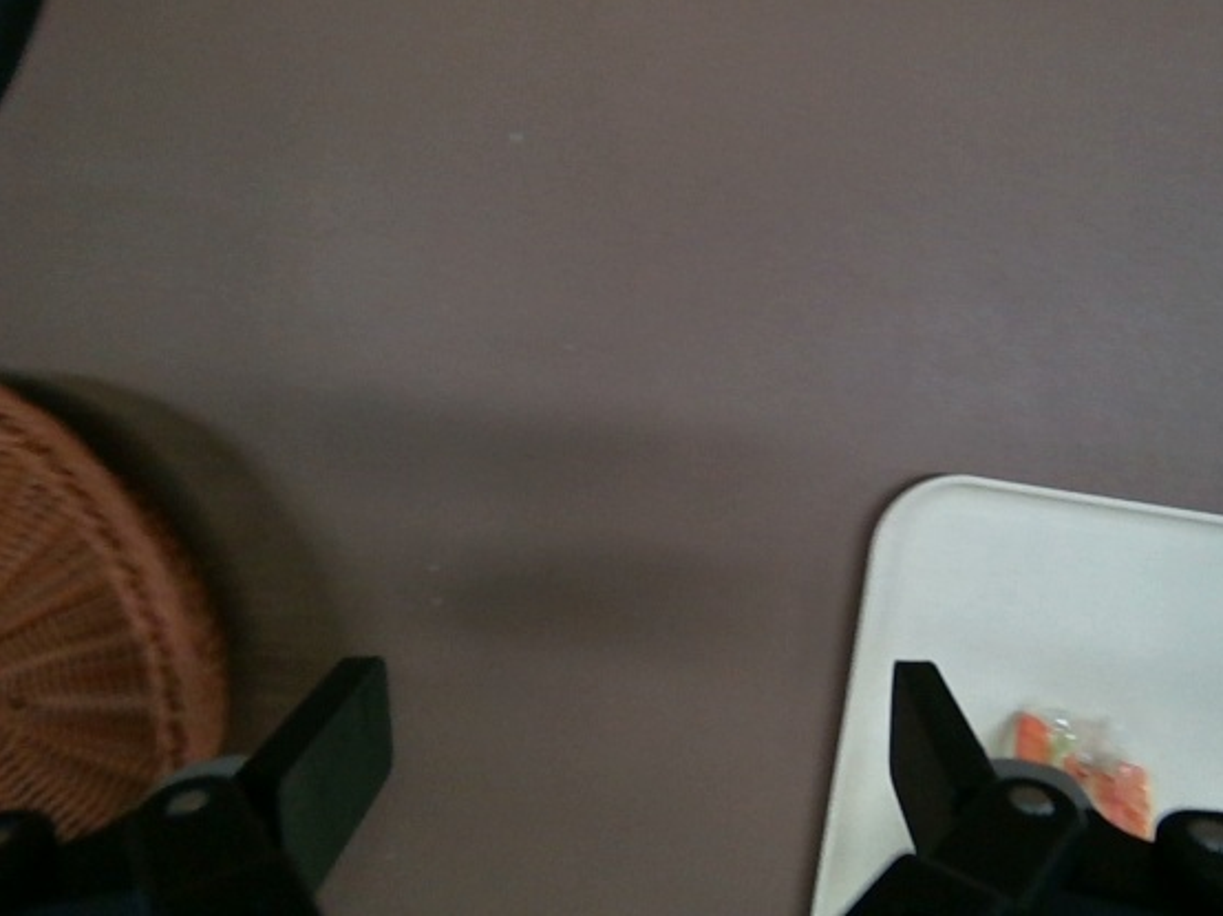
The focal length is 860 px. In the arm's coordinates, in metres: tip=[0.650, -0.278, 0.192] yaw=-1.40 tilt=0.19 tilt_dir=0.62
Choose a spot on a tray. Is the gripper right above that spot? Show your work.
Tray: at (1146, 610)
Where the gripper would land: (717, 526)
Offset right in the image ≈ 0.171 m
Offset up in the image ≈ -0.035 m
Image right, in the arm's axes = (cos(yaw), sin(yaw)) = (cos(-1.40), sin(-1.40)) = (0.170, -0.985)
Image up, in the arm's axes = (-sin(yaw), cos(yaw)) = (0.985, 0.170)
Move = offset right × image right + offset up × image up = 0.171 × (0.170, -0.985) + (-0.035) × (0.985, 0.170) = (-0.005, -0.174) m
Target = tip + move = (0.650, -0.278) + (-0.005, -0.174) = (0.645, -0.452) m
Distance to move = √((-0.005)² + (-0.174)²) = 0.174 m
Lined up (within 0.02 m)? 0.174 ≥ 0.02, so no
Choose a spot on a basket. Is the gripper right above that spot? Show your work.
Basket: at (89, 630)
Where the gripper would land: (717, 526)
Offset right in the image ≈ -0.260 m
Offset up in the image ≈ -0.039 m
Image right, in the arm's axes = (cos(yaw), sin(yaw)) = (cos(-1.40), sin(-1.40)) = (0.170, -0.985)
Image up, in the arm's axes = (-sin(yaw), cos(yaw)) = (0.985, 0.170)
Move = offset right × image right + offset up × image up = -0.260 × (0.170, -0.985) + (-0.039) × (0.985, 0.170) = (-0.083, 0.249) m
Target = tip + move = (0.650, -0.278) + (-0.083, 0.249) = (0.567, -0.029) m
Distance to move = √((-0.083)² + 0.249²) = 0.262 m
Lined up (within 0.02 m)? 0.262 ≥ 0.02, so no
